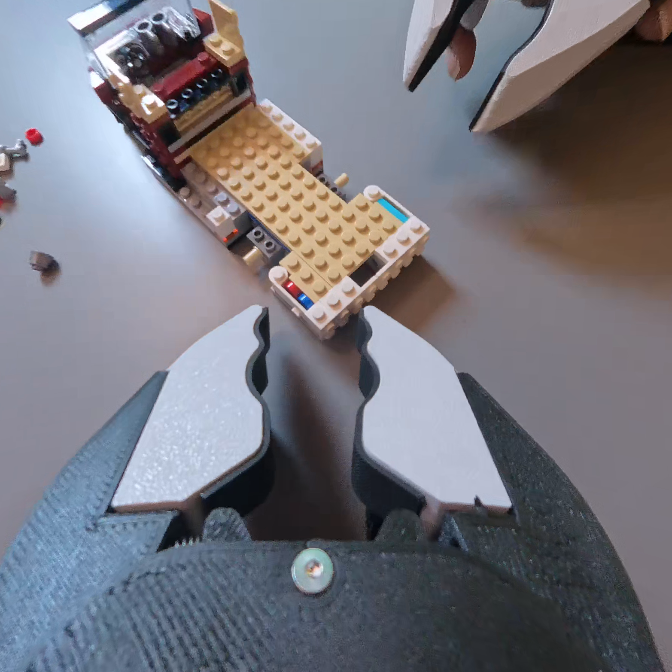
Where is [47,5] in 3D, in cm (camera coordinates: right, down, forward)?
(-19.2, -21.9, 21.6)

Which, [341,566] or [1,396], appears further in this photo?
[1,396]

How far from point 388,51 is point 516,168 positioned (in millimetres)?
105

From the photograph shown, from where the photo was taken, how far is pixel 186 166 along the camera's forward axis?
159mm

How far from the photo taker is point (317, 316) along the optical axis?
0.134 meters

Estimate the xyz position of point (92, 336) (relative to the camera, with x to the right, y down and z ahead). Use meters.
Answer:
(-0.113, 0.000, 0.153)

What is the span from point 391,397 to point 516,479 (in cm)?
3.0

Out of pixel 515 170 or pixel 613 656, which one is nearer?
pixel 613 656

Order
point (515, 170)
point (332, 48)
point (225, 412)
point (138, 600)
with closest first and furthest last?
point (138, 600) < point (225, 412) < point (515, 170) < point (332, 48)

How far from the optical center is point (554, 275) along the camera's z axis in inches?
6.50

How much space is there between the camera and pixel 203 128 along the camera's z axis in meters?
0.153

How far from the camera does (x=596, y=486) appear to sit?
13.9 centimetres

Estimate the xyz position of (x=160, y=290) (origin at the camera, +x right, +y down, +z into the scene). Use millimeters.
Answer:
(-84, -22, 160)

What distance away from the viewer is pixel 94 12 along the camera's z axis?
0.124 m

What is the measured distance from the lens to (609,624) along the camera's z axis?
0.051 meters

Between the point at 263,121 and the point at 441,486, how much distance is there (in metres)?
0.170

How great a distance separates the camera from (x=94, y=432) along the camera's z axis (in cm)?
14.0

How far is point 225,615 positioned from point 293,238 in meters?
0.127

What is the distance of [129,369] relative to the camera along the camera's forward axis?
5.85 inches

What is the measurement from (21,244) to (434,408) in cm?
21.0

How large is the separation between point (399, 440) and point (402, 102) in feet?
0.638

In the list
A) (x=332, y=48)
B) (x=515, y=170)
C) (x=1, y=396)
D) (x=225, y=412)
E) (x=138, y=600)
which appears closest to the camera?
(x=138, y=600)

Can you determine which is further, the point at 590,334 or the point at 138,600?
the point at 590,334
